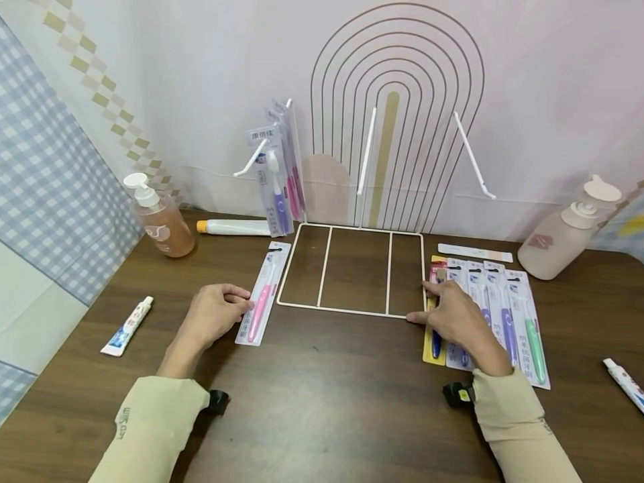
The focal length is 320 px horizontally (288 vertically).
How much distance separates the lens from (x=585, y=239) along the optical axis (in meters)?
0.497

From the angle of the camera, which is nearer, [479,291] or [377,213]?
[479,291]

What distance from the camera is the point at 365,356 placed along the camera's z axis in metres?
0.492

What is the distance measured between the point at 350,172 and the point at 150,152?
0.352m

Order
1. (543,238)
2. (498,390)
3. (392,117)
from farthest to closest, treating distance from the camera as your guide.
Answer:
(543,238) > (392,117) > (498,390)

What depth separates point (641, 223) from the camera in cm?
55.1

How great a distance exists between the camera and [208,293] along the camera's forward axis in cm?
47.9

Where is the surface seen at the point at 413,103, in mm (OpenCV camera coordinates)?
(133, -221, 457)

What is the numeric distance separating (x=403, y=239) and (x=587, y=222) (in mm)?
302

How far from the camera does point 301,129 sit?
20.70 inches

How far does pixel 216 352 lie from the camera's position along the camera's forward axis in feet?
1.677

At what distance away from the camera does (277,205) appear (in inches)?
19.19

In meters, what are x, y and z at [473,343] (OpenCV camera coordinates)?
(0.196, 0.147, 0.403)

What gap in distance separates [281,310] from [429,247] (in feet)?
1.045

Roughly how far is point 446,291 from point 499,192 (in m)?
0.228

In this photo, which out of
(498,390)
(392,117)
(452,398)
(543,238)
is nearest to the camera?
(498,390)

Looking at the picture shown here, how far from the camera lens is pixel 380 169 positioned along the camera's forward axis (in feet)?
1.843

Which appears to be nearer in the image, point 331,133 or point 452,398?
point 452,398

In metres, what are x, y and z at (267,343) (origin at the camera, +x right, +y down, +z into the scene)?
(-0.085, 0.180, 0.513)

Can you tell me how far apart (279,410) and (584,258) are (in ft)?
2.105

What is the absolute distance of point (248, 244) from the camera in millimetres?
647

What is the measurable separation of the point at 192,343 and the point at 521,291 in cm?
54.2

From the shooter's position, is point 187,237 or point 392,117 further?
point 187,237
